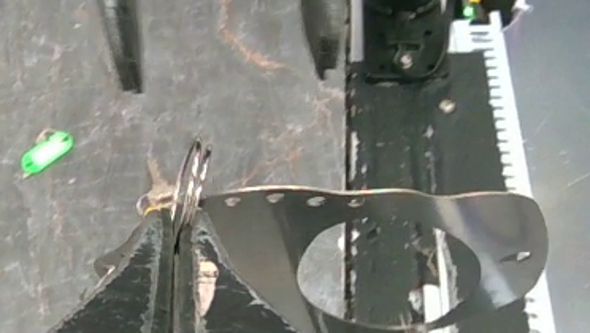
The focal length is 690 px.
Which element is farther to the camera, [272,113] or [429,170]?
[272,113]

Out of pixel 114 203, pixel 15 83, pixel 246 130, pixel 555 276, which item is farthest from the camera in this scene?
pixel 15 83

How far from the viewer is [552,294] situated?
1.597 feet

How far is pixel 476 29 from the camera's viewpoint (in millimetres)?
629

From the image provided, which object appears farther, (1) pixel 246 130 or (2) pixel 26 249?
(1) pixel 246 130

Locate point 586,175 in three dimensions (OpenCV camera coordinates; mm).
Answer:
(208, 6, 539)

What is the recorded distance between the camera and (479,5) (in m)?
0.646

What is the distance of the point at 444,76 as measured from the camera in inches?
23.50

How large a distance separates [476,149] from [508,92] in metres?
0.065

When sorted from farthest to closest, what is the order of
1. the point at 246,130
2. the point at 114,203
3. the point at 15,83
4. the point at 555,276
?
the point at 15,83, the point at 246,130, the point at 114,203, the point at 555,276

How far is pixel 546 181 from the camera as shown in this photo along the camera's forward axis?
21.13 inches

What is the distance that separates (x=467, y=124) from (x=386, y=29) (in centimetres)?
11.1

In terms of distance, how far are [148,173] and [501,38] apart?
12.77 inches

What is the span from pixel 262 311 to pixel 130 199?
471 mm

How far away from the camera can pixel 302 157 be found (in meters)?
0.560

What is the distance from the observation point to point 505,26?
0.628 m

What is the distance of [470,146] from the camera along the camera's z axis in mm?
556

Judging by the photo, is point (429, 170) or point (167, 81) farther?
point (167, 81)

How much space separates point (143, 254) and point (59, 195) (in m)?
0.468

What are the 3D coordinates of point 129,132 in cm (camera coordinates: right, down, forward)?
(-14.5, -3.0, 58.3)

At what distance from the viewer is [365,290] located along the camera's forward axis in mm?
493

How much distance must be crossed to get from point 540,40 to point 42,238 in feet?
1.472

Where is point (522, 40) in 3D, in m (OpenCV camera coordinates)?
(0.191, -0.109, 0.619)
